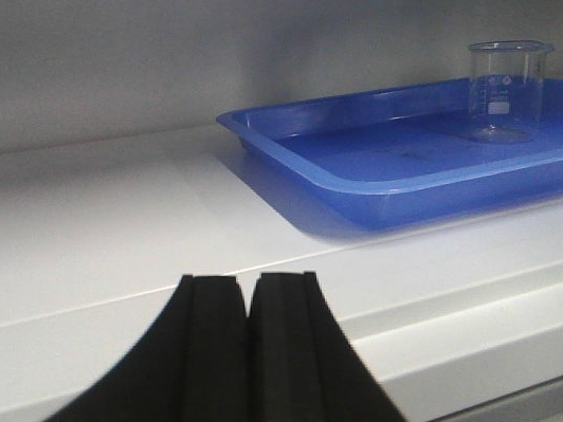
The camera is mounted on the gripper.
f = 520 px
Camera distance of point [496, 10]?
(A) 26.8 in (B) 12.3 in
A
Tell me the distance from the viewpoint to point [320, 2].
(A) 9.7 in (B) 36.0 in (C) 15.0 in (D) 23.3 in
D
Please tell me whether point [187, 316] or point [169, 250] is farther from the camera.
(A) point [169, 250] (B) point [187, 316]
A
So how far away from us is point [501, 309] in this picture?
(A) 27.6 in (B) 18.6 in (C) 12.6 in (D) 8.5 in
D
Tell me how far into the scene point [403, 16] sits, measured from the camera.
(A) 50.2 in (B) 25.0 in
B
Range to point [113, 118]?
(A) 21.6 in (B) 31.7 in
A
